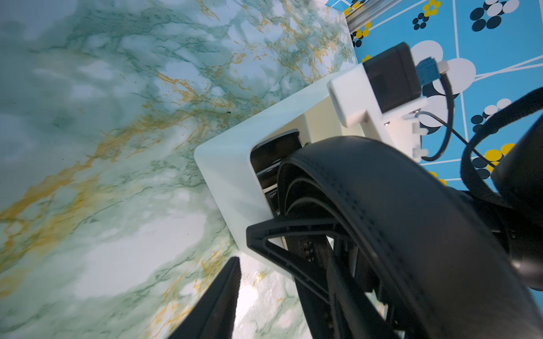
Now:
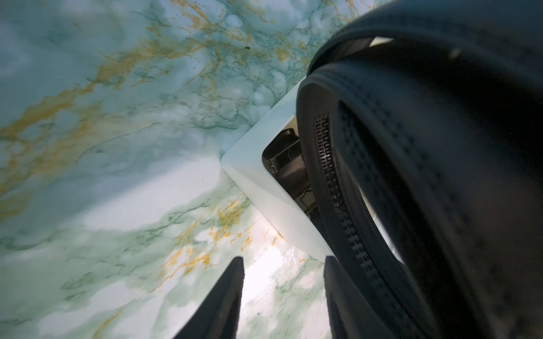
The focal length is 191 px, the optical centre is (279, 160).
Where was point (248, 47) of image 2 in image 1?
[229, 112]
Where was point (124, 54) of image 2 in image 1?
[121, 130]
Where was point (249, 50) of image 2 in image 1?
[230, 114]
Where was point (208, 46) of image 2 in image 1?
[195, 114]
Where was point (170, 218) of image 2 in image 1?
[157, 276]
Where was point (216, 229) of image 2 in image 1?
[200, 280]
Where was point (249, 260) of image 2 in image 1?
hidden
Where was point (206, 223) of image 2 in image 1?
[191, 276]
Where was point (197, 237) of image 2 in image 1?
[182, 292]
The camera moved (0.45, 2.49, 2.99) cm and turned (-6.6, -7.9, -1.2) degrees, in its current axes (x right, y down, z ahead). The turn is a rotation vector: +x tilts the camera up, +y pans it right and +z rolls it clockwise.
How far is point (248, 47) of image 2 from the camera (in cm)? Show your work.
Same point in image 1: (229, 112)
Lens distortion: small, but non-square pixels can throw off triangulation
Depth ≈ 18.2 cm
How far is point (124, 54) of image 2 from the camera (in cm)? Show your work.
Same point in image 1: (121, 130)
Lens distortion: small, but non-square pixels can throw off triangulation
Depth ≈ 12.5 cm
